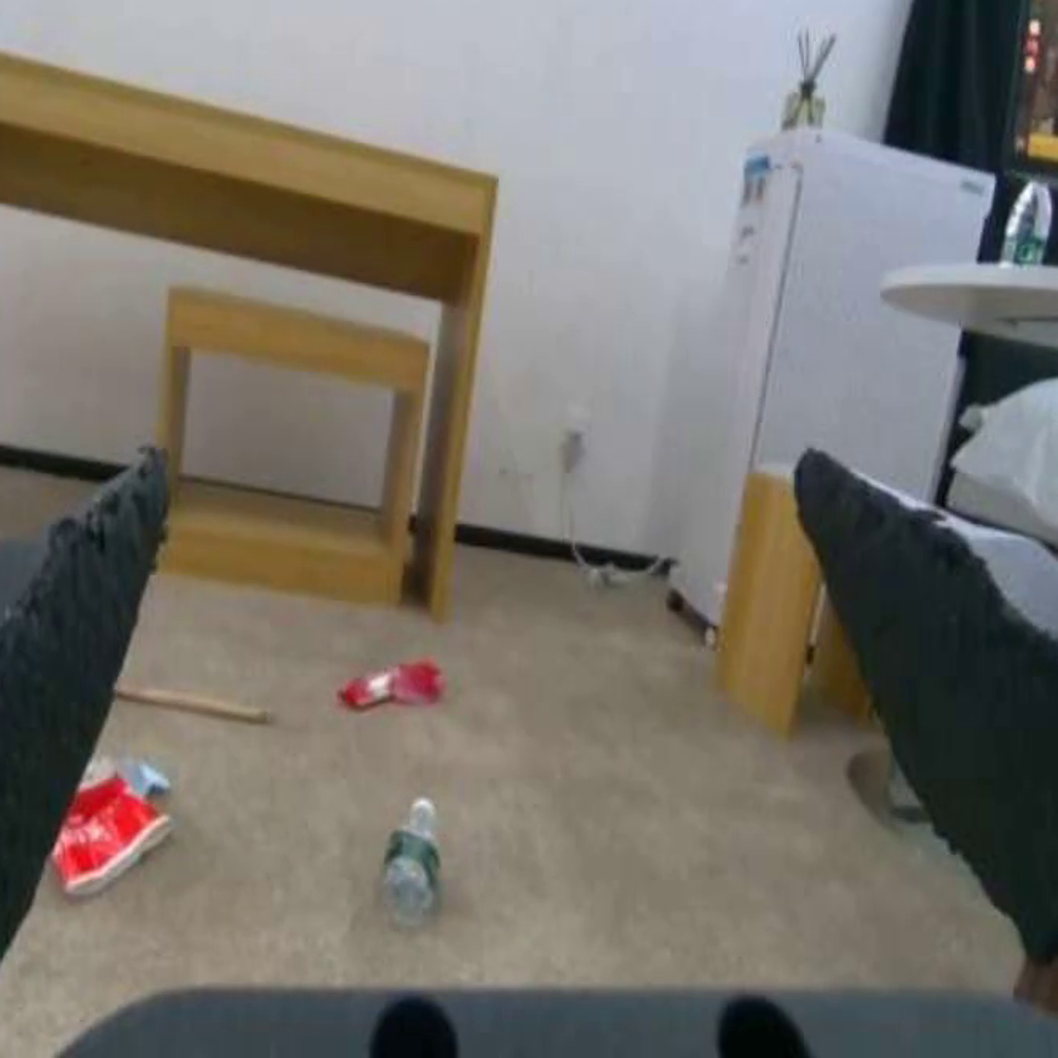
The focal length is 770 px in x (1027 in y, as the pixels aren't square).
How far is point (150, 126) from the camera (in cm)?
153.7
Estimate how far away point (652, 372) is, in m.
2.400
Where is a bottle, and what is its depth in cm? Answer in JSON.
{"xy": [410, 864], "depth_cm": 89.3}
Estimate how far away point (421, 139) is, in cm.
220.4
